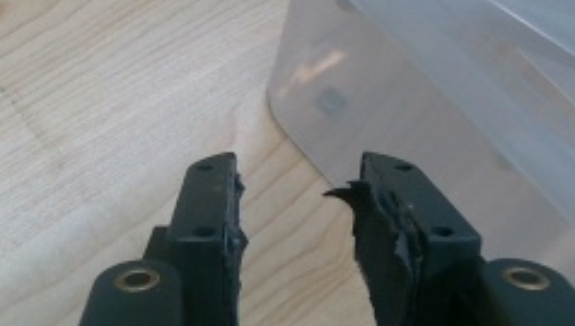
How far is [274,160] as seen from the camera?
215 millimetres

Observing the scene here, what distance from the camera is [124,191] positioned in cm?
19.7

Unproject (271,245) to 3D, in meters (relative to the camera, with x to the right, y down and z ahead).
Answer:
(-0.006, 0.032, 0.200)

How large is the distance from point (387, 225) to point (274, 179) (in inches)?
4.66

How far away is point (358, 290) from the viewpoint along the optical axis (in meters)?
0.20

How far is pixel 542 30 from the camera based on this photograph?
0.29 meters

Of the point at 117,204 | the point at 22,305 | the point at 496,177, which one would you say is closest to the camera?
the point at 496,177

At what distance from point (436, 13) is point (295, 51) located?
68 mm

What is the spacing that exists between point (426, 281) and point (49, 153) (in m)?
0.16

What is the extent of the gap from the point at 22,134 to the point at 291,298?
0.12 m

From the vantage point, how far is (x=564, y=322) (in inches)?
2.64

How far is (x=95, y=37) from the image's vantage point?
22.2 centimetres

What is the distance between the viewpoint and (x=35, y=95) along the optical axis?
0.21 meters

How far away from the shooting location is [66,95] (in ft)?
0.69

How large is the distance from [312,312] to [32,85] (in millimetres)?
143

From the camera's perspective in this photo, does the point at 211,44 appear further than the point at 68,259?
Yes

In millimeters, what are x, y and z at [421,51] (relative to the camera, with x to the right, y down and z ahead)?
(32, -26, 129)

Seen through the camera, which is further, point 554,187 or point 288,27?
point 288,27

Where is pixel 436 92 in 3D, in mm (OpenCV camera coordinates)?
(39, -18, 141)

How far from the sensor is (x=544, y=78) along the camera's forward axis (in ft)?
0.90

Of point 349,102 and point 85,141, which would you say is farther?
point 85,141

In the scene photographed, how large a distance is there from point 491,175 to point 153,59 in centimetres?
14.6

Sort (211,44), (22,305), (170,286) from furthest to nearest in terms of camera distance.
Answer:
(211,44) > (22,305) > (170,286)
